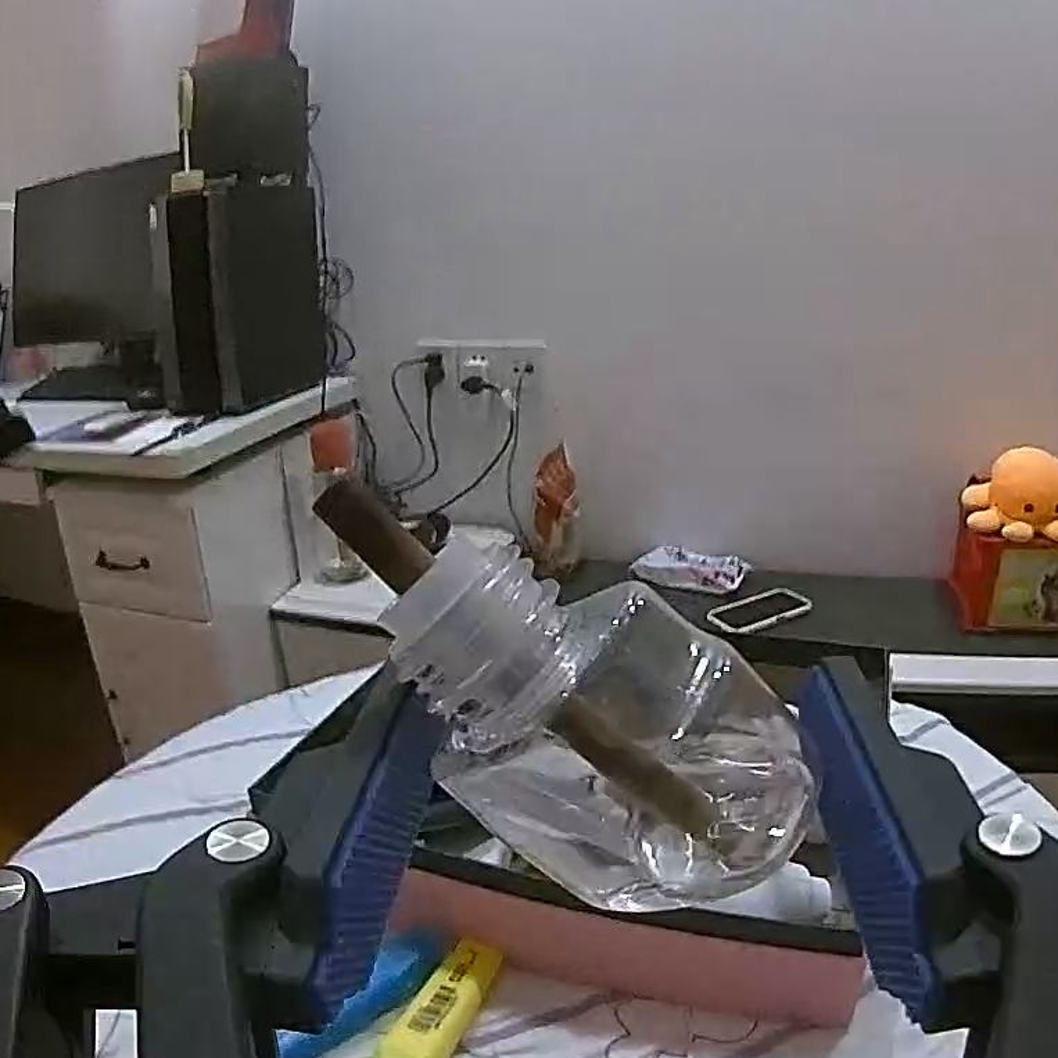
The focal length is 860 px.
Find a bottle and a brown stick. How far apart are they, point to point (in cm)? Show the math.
Bottle: pixel (490, 648), depth ~ 10.5 cm
Brown stick: pixel (351, 509), depth ~ 11.2 cm
Offset across the image ~ 2.6 cm
Depth offset = 11.2 - 10.5 = 0.7 cm
Distance = sqrt(offset across the image**2 + depth offset**2) = sqrt(2.6**2 + 0.7**2) = 2.7 cm
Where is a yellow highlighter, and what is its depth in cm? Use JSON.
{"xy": [420, 1042], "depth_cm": 26.0}
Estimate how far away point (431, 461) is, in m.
1.553
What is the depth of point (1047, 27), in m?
1.143
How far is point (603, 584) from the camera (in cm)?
142.5
